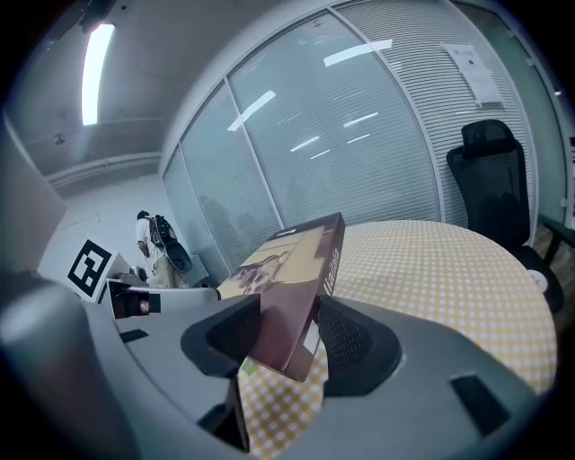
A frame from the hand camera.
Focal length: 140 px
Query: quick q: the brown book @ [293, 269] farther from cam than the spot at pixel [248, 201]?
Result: no
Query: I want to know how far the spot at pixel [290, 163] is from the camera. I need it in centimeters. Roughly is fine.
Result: Looks like 87 centimeters.
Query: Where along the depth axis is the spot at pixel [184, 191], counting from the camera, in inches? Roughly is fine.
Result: About 62 inches.
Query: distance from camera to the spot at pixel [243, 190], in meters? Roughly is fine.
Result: The spot at pixel [243, 190] sits about 1.11 meters away.
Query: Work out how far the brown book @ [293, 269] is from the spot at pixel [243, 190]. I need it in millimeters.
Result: Roughly 1118 millimeters.
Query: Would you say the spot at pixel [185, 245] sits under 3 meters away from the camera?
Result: yes
